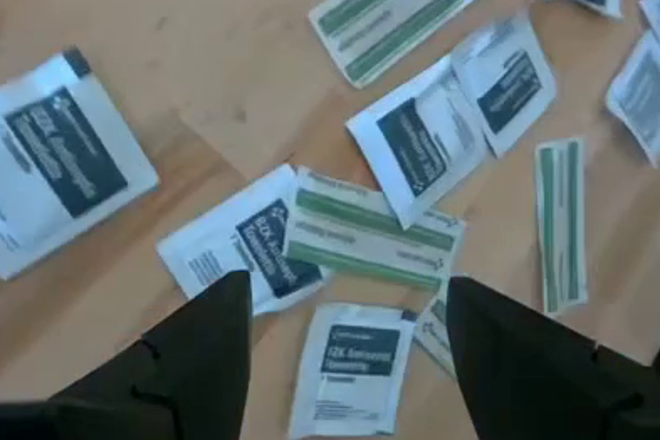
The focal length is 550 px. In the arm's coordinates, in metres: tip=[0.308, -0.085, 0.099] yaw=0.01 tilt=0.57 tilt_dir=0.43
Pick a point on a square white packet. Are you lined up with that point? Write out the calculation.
Square white packet: at (229, 240)
Going straight down, the gripper lands at: (202, 228)
Error right in the image: about 0.009 m
Error up in the image: about -0.005 m
Image right, in the arm's axes = (cos(yaw), sin(yaw)) = (cos(0.01), sin(0.01)) = (1.000, 0.010)
Image up, in the arm's axes = (-sin(yaw), cos(yaw)) = (-0.010, 1.000)
Move = error right * image right + error up * image up = 0.009 * (1.000, 0.010) + (-0.005) * (-0.010, 1.000) = (0.009, -0.005) m
New position = tip + move = (0.308, -0.085) + (0.009, -0.005) = (0.317, -0.090) m
Distance to move = sqrt(0.009^2 + (-0.005)^2) = 0.010 m
Lined up (within 0.02 m)? 0.010 < 0.02, so yes
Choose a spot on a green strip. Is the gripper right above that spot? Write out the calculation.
Green strip: at (430, 14)
Going straight down, the gripper lands at: (202, 228)
Error right in the image: about 0.095 m
Error up in the image: about 0.081 m
Image right, in the arm's axes = (cos(yaw), sin(yaw)) = (cos(0.01), sin(0.01)) = (1.000, 0.010)
Image up, in the arm's axes = (-sin(yaw), cos(yaw)) = (-0.010, 1.000)
Move = error right * image right + error up * image up = 0.095 * (1.000, 0.010) + 0.081 * (-0.010, 1.000) = (0.094, 0.082) m
New position = tip + move = (0.308, -0.085) + (0.094, 0.082) = (0.402, -0.003) m
Distance to move = sqrt(0.094^2 + 0.082^2) = 0.125 m
Lined up (within 0.02 m)? 0.125 >= 0.02, so no
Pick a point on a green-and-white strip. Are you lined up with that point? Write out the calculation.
Green-and-white strip: at (348, 237)
Going straight down, the gripper lands at: (202, 228)
Error right in the image: about 0.059 m
Error up in the image: about -0.009 m
Image right, in the arm's axes = (cos(yaw), sin(yaw)) = (cos(0.01), sin(0.01)) = (1.000, 0.010)
Image up, in the arm's axes = (-sin(yaw), cos(yaw)) = (-0.010, 1.000)
Move = error right * image right + error up * image up = 0.059 * (1.000, 0.010) + (-0.009) * (-0.010, 1.000) = (0.059, -0.008) m
New position = tip + move = (0.308, -0.085) + (0.059, -0.008) = (0.367, -0.093) m
Distance to move = sqrt(0.059^2 + (-0.008)^2) = 0.060 m
Lined up (within 0.02 m)? 0.060 >= 0.02, so no
